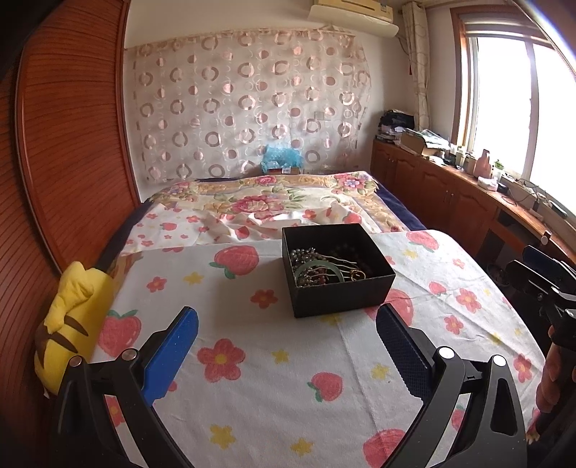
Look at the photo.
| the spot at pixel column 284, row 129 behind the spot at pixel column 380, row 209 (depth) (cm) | 76.4 |
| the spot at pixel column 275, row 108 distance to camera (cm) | 174.7 |
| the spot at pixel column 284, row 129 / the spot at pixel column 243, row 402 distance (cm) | 211.5 |
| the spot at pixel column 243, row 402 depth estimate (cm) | 17.6 |
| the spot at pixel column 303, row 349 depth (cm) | 23.1 |
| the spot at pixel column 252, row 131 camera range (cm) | 183.2 |
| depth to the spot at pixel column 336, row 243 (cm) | 35.8 |
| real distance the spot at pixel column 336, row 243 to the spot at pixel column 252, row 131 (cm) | 184.7 |
